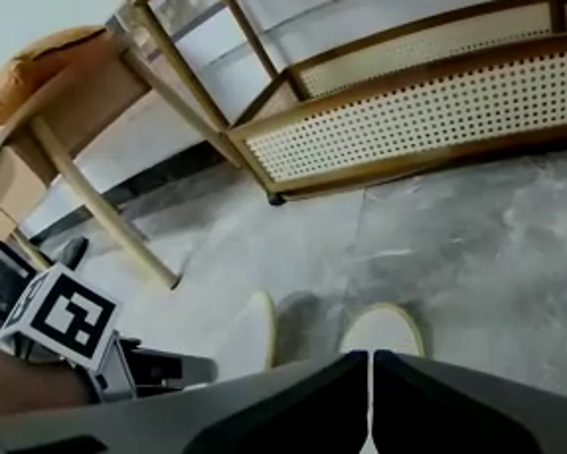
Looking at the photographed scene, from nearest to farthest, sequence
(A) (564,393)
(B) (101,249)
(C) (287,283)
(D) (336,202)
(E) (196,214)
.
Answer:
(A) (564,393) → (C) (287,283) → (D) (336,202) → (E) (196,214) → (B) (101,249)

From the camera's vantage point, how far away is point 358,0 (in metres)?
0.520

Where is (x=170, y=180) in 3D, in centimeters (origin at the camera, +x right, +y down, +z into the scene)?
(-45.5, -18.0, 121.9)

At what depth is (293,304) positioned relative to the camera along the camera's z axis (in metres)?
0.448

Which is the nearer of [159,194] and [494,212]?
[494,212]

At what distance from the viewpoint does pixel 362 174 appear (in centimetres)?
49.0

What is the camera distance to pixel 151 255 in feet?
2.147

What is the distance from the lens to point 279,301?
18.52 inches

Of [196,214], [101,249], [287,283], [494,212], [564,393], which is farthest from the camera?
[101,249]

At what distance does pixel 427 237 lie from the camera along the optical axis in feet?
1.250

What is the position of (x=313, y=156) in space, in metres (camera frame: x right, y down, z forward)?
(0.047, -0.119, 0.501)

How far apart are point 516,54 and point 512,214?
0.693 feet

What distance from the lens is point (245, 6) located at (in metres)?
0.601

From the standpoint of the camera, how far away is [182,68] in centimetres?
48.0

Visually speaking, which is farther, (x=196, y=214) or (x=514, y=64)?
(x=196, y=214)

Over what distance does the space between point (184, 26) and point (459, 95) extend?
0.717 m

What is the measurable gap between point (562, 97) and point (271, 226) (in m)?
0.546

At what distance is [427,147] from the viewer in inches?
15.66

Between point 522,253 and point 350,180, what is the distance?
311mm

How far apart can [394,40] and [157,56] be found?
0.632 metres

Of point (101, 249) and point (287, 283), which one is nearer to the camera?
point (287, 283)

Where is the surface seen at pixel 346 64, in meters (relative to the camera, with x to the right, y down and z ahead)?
(0.129, -0.375, 0.620)

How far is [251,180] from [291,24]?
401mm
